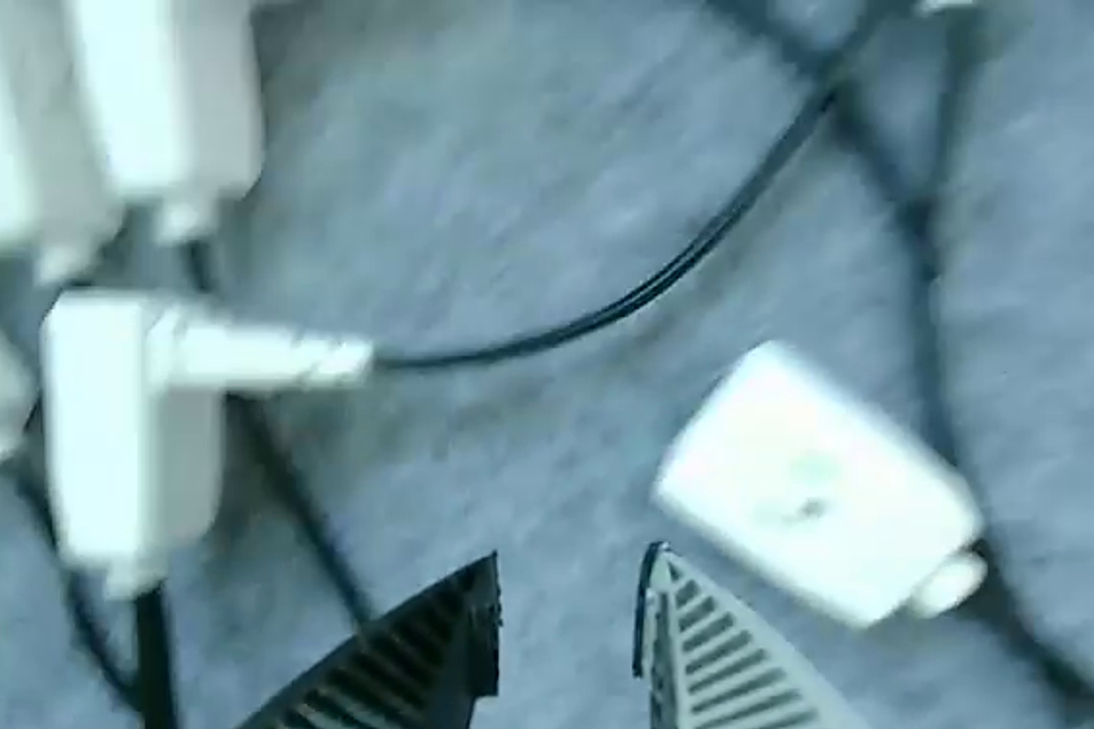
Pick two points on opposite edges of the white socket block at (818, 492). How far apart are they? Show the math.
Physical size ≈ 6.0 cm
Endpoints: (700, 408), (964, 597)
Apparent size = √((964 - 700)² + (597 - 408)²) = 325 px
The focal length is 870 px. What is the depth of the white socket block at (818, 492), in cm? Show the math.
Distance from the camera = focal length · physical size / apparent size = 870 · 6.0 / 325 = 16.1 cm
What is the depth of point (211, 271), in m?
0.195
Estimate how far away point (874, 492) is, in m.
0.154
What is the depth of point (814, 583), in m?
0.161
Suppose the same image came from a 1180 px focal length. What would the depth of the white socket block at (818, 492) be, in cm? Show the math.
Distance from the camera = focal length · physical size / apparent size = 1180 · 6.0 / 325 = 21.8 cm
